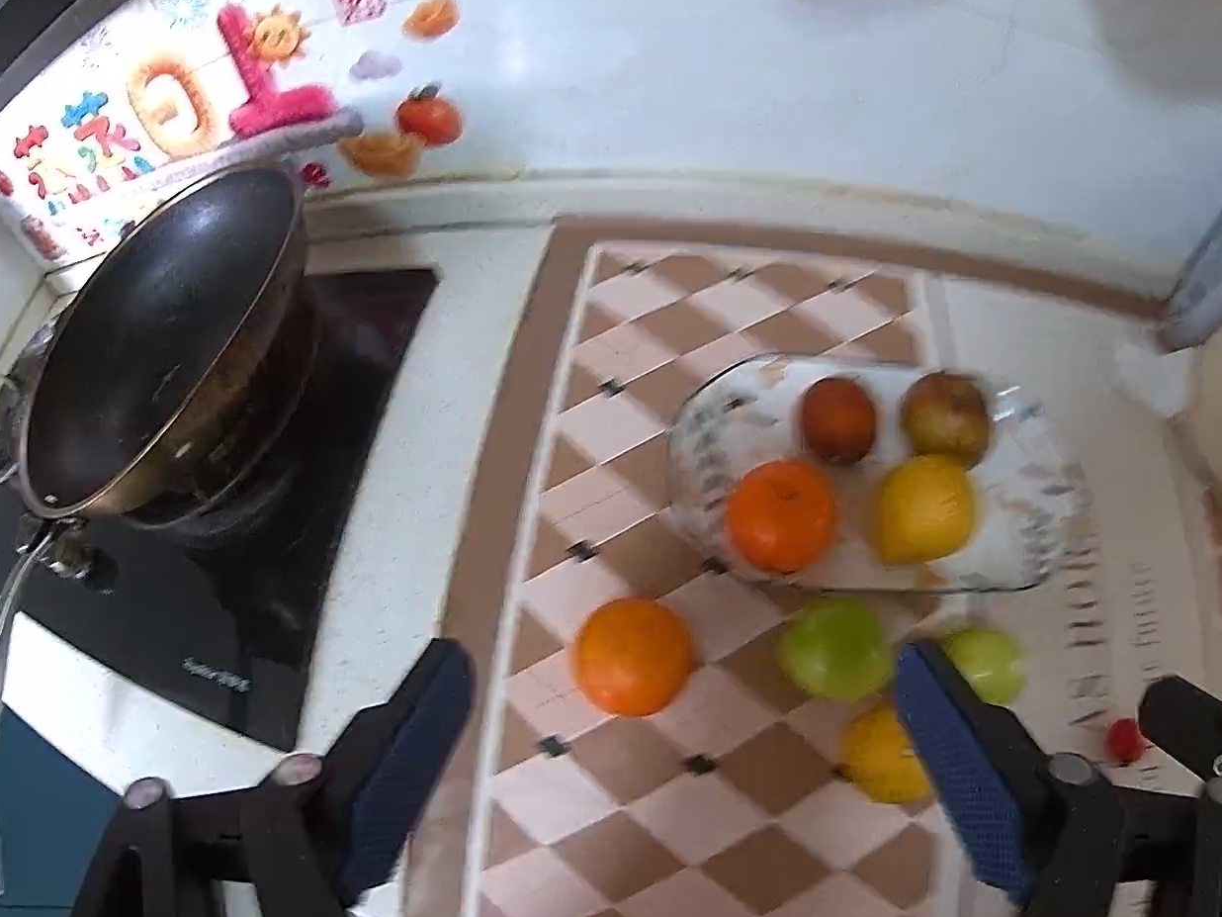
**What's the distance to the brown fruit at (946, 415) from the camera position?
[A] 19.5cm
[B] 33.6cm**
B

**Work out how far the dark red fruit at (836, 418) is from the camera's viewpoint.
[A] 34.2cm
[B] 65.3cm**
A

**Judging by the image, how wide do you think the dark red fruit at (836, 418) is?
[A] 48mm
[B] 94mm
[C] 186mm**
A

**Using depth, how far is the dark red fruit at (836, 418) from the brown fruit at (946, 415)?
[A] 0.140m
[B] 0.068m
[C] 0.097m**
B

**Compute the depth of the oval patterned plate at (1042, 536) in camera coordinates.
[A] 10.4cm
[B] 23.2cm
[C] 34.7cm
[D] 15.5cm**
C

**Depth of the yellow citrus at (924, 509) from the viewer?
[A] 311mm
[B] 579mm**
A

